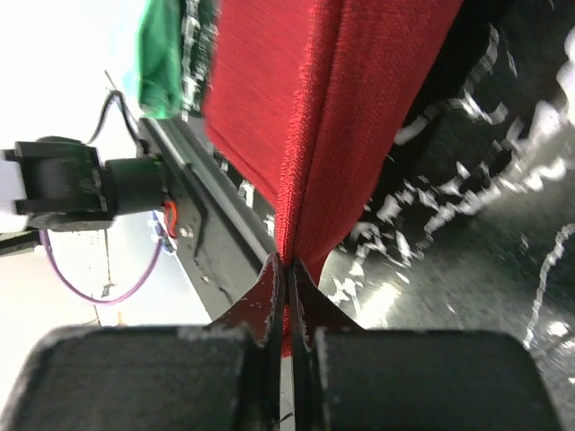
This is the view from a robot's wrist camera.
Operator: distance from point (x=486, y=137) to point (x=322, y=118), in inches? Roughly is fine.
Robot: 3 in
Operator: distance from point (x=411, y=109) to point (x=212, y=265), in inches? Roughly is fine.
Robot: 10 in
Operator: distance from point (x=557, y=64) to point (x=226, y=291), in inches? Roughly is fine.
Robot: 12 in
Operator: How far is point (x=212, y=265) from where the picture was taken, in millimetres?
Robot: 359 mm
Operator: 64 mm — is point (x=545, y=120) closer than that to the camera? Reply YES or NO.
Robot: NO
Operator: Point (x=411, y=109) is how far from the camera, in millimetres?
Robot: 159 mm
